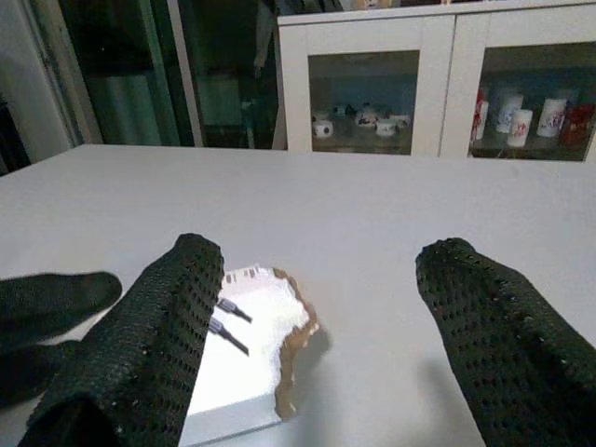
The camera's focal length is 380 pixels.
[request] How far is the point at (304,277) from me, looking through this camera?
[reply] About 26.3 centimeters.
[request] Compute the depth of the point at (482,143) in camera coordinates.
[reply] About 85.0 centimeters.
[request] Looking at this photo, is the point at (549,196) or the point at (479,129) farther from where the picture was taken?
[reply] The point at (479,129).
